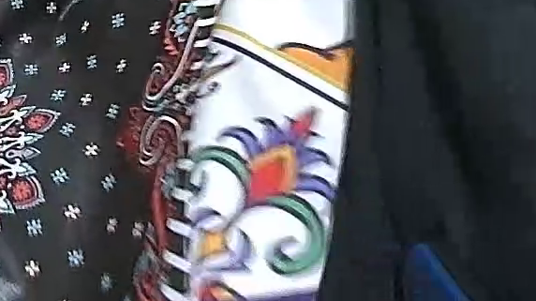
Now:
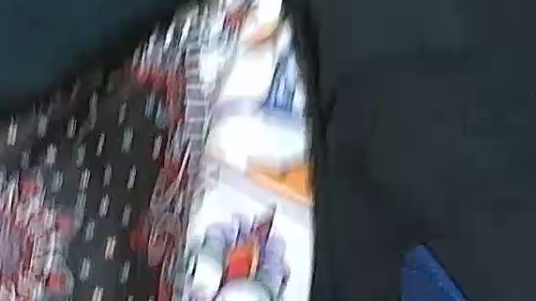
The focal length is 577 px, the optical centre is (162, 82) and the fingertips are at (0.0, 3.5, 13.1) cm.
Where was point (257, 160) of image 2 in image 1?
[285, 47]
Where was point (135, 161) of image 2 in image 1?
[127, 45]
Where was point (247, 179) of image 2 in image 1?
[273, 70]
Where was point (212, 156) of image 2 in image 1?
[226, 38]
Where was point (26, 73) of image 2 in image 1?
out of view
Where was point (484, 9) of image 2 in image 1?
out of view
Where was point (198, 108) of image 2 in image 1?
out of view
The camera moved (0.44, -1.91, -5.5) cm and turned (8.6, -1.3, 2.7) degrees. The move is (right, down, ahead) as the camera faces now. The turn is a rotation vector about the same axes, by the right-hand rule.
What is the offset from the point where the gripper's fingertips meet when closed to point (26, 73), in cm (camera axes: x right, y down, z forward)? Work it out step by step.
In image 1: out of view, so can't triangulate
Estimated depth ~ 34.5 cm
Right of the camera ~ -8.3 cm
Down from the camera ~ -0.6 cm
Offset = (right, down, depth) - fingertips = (-8.3, -0.6, 34.5) - (0.0, 3.5, 13.1) = (-8.3, -4.1, 21.4) cm
Between the fingers? no
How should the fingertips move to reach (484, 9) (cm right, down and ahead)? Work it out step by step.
In image 1: out of view, so can't triangulate
Estimated depth ~ 20.7 cm
Right of the camera ~ 13.1 cm
Down from the camera ~ -3.0 cm
Offset = (right, down, depth) - fingertips = (13.1, -3.0, 20.7) - (0.0, 3.5, 13.1) = (13.1, -6.5, 7.6) cm
Between the fingers? no
